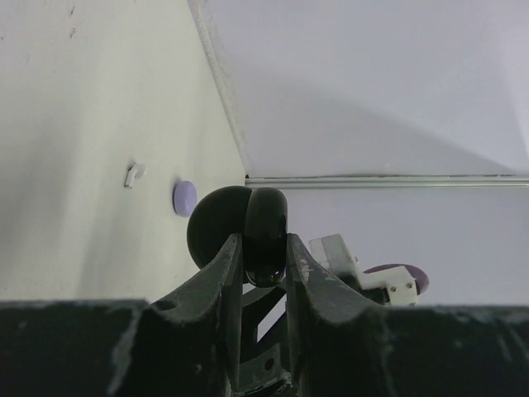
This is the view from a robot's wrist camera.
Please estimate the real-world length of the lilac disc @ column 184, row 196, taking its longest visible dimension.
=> 5 cm
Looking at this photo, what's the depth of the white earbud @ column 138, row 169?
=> 31 cm
